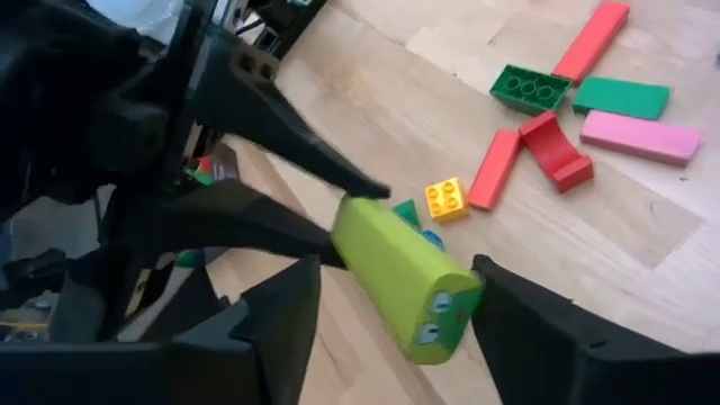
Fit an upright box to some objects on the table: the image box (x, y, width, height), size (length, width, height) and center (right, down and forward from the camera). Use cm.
1. red curved block: [519, 111, 75, 81]; [6.2, 3.1, 3.0]; [16.5, -4.0, 30.3] cm
2. dark green toy brick: [490, 65, 82, 51]; [6.0, 4.2, 2.3]; [15.8, -10.1, 33.8] cm
3. yellow toy brick: [425, 178, 44, 45]; [3.5, 3.4, 2.1]; [8.5, -0.1, 35.1] cm

